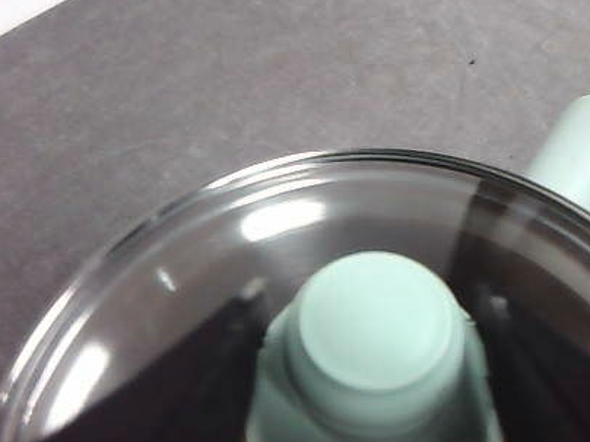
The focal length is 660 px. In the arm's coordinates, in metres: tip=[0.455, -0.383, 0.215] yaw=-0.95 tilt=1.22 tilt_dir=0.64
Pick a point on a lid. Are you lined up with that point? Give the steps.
Lid: pixel (284, 218)
Going straight down, the gripper lands at: (377, 305)
Error right in the picture ≈ -0.028 m
Error up in the picture ≈ 0.058 m
Picture right, in the arm's axes = (cos(yaw), sin(yaw)) = (cos(-0.95), sin(-0.95)) = (0.582, -0.813)
Picture up, in the arm's axes = (-sin(yaw), cos(yaw)) = (0.813, 0.582)
Move = error right × picture right + error up × picture up = -0.028 × (0.582, -0.813) + 0.058 × (0.813, 0.582) = (0.031, 0.057) m
Goal = tip + move = (0.455, -0.383) + (0.031, 0.057) = (0.486, -0.326) m
Length of the move = √(0.031² + 0.057²) = 0.065 m
Lined up (within 0.02 m)? 0.065 ≥ 0.02, so no
